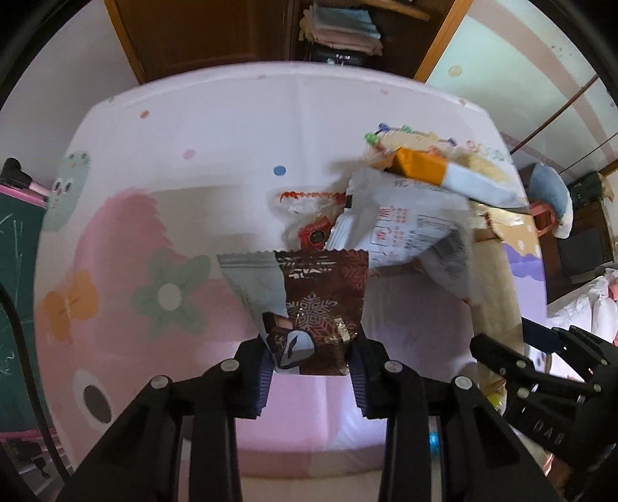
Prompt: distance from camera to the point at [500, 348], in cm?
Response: The depth is 10.6 centimeters.

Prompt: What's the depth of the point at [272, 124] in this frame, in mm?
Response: It's about 195 millimeters away.

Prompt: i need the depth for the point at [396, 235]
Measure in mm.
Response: 127 millimeters, roughly.

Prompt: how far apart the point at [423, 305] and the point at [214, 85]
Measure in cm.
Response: It comes to 31.4 centimeters.

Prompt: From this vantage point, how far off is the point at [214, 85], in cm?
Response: Around 20.4 centimeters.

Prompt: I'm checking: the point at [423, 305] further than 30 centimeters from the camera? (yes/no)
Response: No.

